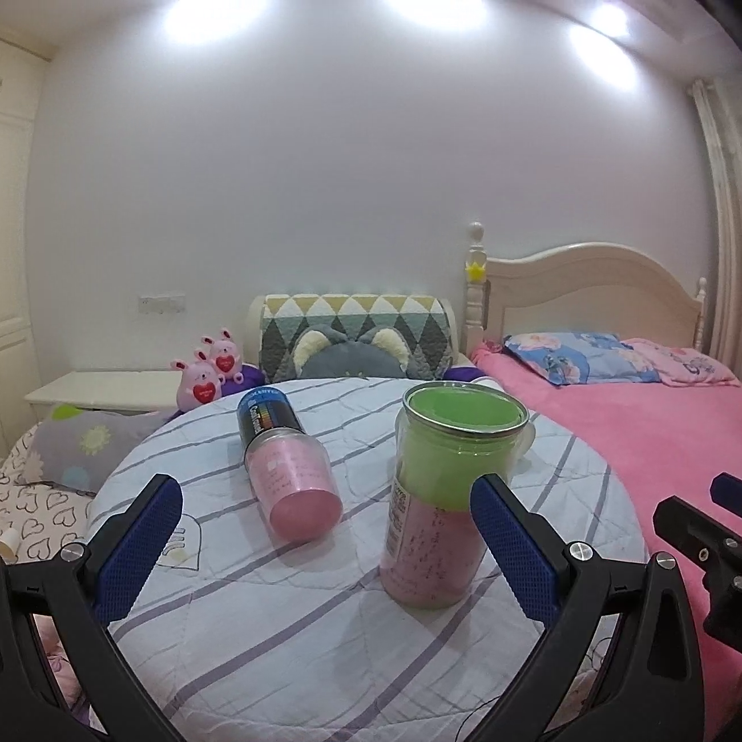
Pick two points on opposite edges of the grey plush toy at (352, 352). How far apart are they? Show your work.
Physical span ≈ 36.8 cm
Edges: (293, 352), (409, 352)
Span in pixels = 409 − 293 = 116 px
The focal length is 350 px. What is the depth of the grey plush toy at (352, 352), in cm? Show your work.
Depth = focal length × physical span ÷ span in pixels = 350 × 36.8 ÷ 116 = 111.0 cm
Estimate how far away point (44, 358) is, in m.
1.51
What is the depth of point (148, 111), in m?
1.10
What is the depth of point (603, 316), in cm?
125.4
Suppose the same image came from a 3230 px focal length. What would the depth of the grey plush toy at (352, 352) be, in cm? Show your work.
Depth = focal length × physical span ÷ span in pixels = 3230 × 36.8 ÷ 116 = 1024.7 cm
